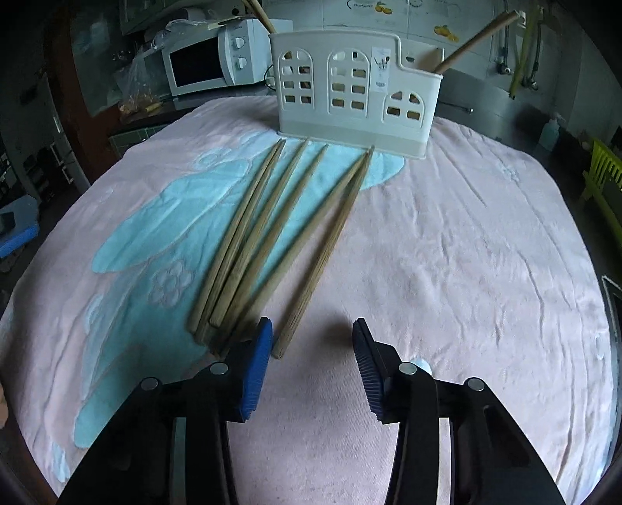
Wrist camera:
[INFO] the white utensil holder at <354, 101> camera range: 21.3 centimeters
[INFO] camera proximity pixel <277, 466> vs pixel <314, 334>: pixel <277, 466>
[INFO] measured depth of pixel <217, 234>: 17.6 centimeters
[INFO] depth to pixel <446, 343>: 11.9 centimeters
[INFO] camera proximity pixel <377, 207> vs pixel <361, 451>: pixel <361, 451>
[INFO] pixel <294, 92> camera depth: 22.9 centimeters
